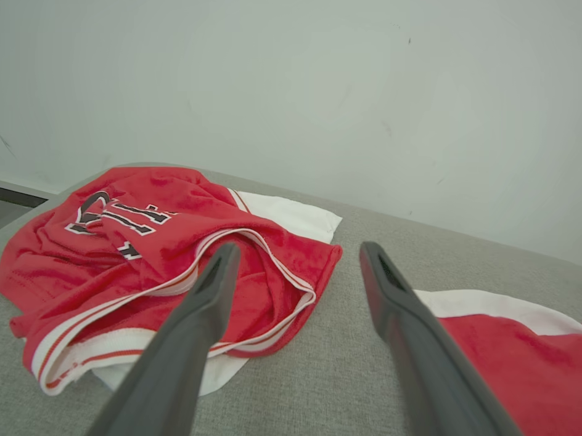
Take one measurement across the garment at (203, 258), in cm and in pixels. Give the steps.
Actual size ≈ 21.5 cm
Opposite edges: (5, 296), (311, 239)
Size in the image = √((311 - 5)² + (296 - 239)²) = 311 px
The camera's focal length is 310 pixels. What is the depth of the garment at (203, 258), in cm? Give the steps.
Distance from the camera = focal length × actual size / size in the image = 310 × 21.5 / 311 = 21.4 cm
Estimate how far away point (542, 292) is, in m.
0.32
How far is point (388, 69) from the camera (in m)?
0.57
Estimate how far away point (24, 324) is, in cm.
14.7
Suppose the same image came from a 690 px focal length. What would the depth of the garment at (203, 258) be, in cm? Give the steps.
Distance from the camera = focal length × actual size / size in the image = 690 × 21.5 / 311 = 47.7 cm
